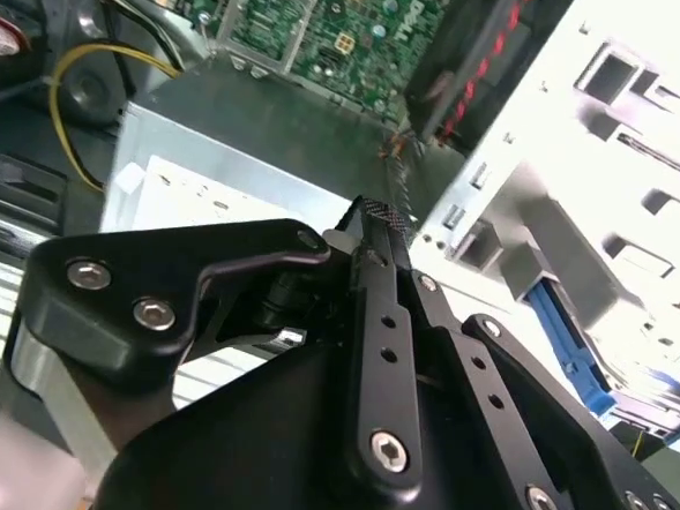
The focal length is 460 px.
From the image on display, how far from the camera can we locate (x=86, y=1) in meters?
0.305

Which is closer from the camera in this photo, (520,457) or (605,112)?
(520,457)

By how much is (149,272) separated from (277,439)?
1.41 inches

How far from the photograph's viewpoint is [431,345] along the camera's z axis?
0.338 feet

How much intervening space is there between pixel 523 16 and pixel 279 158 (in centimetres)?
11.7

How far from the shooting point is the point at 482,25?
173 mm

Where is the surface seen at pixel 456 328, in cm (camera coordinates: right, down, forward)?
(2.9, 1.8, 11.2)

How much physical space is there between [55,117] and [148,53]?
8.0cm

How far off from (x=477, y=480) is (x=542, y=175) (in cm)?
33.6

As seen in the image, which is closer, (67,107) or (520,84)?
(520,84)

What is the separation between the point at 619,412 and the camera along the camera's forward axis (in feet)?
0.946

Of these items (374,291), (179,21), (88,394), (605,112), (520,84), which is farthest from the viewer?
(605,112)

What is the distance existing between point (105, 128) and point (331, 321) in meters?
0.324

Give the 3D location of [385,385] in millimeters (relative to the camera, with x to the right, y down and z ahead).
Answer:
(7, 21, 75)

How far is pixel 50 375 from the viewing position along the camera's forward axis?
0.232 ft

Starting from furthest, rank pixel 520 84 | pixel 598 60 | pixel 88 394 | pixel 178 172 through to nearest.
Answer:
pixel 598 60 > pixel 178 172 > pixel 520 84 > pixel 88 394

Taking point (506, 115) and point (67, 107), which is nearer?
point (506, 115)

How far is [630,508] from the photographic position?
0.075 metres

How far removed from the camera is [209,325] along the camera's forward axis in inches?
3.69

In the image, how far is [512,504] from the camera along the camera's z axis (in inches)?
2.53

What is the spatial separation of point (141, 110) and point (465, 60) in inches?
5.36

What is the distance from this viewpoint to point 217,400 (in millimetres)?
69

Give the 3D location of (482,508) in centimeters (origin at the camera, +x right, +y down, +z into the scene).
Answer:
(2.1, 3.8, 6.9)
